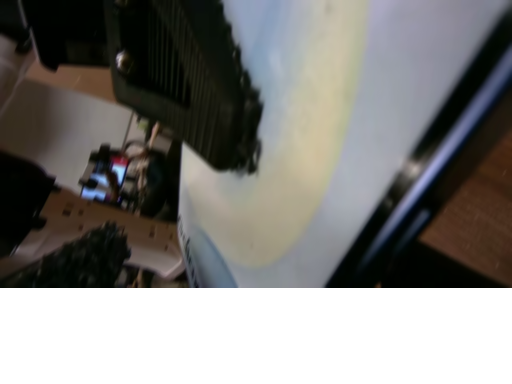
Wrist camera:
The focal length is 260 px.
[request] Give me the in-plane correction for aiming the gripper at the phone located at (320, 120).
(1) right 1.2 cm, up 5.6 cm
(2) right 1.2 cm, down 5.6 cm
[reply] 1
